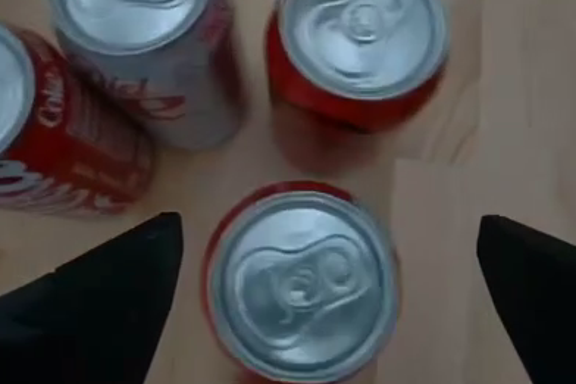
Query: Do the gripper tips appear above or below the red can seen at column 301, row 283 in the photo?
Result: above
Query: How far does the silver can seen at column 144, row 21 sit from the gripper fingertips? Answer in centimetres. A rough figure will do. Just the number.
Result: 10
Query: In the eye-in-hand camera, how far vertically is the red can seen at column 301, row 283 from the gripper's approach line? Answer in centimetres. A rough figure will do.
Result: down 3
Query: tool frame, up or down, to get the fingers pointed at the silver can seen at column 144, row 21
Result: up
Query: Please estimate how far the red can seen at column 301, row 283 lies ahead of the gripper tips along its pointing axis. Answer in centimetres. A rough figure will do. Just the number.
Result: 3
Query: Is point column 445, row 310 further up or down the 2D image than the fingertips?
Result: down
